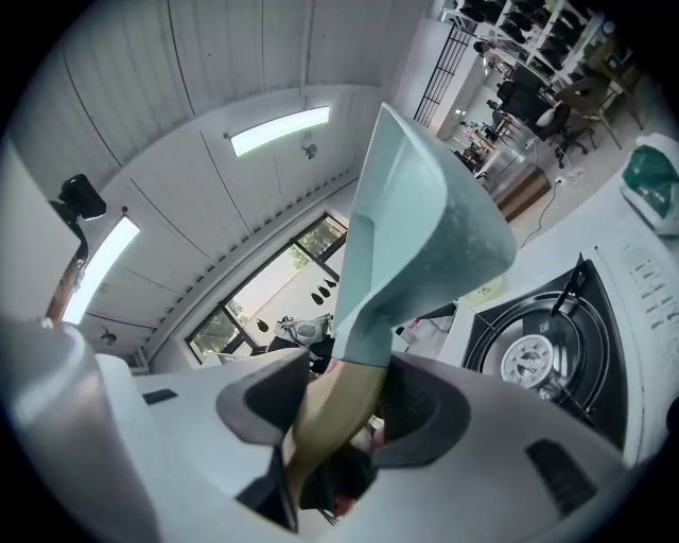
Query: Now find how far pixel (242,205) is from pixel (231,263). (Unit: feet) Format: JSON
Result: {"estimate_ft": 3.2}
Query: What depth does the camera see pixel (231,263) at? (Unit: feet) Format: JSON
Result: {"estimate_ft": 7.6}
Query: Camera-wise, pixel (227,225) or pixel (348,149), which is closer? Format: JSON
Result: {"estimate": "pixel (227,225)"}
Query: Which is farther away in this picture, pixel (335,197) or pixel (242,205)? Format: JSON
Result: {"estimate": "pixel (335,197)"}
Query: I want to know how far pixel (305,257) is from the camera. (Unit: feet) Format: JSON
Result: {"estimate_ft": 9.9}
